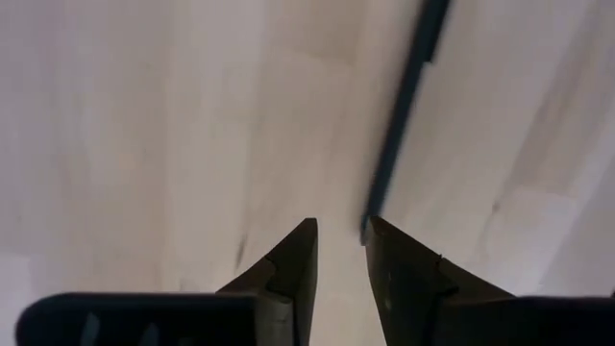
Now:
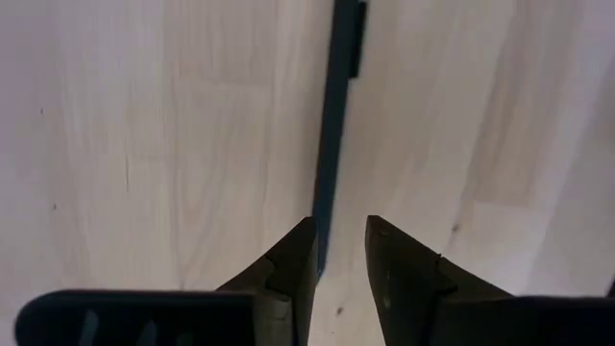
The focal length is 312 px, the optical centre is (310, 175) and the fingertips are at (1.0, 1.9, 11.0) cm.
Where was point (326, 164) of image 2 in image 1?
[388, 148]
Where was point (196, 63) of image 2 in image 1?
[290, 37]
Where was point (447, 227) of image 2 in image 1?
[487, 208]
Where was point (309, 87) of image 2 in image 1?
[388, 71]
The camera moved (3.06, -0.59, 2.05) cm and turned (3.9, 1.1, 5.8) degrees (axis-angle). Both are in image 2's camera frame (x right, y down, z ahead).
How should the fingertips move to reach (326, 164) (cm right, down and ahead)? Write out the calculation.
Same point in image 1: (388, 148)
Lens distortion: small
With the camera's turn undone = (388, 148) rotated by (-3.9, -1.1, -5.8) degrees = (379, 162)
Parallax in x = 379 - 326 = 53 px
Pixels from centre = 379 - 310 = 69 px
Depth = (focal length * move right - pixels from centre * move ahead) / parallax = (312 * 3.06 - 69 * 2.05) / 53 = (954.72 - 141.45) / 53 = 813.27 / 53 = 15.3 cm
Right of the camera = (x - centre x) * depth / focal length = (326 - 310) * 15.3 / 312 = 0.8 cm
Down from the camera = (y - centre y) * depth / focal length = (164 - 175) * 15.3 / 312 = -0.5 cm
From the fingertips = (right, down, depth) - fingertips = (0.8, -0.5, 15.3) - (1.0, 1.9, 11.0) = (-0.2, -2.4, 4.3) cm
Between the fingers? no
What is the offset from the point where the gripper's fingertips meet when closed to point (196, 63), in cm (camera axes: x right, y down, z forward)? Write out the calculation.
Same point in image 1: (290, 37)
Lens distortion: small
With the camera's turn undone = (290, 37) rotated by (-3.9, -1.1, -5.8) degrees = (272, 64)
Parallax in x = 272 - 196 = 76 px
Pixels from centre = 272 - 310 = -38 px
Depth = (focal length * move right - pixels from centre * move ahead) / parallax = (312 * 3.06 - (-38) * 2.05) / 76 = (954.72 - (-77.9)) / 76 = 1032.62 / 76 = 13.6 cm
Right of the camera = (x - centre x) * depth / focal length = (196 - 310) * 13.6 / 312 = -5.0 cm
Down from the camera = (y - centre y) * depth / focal length = (63 - 175) * 13.6 / 312 = -4.9 cm
From the fingertips = (right, down, depth) - fingertips = (-5.0, -4.9, 13.6) - (1.0, 1.9, 11.0) = (-6.0, -6.8, 2.6) cm
Between the fingers? no
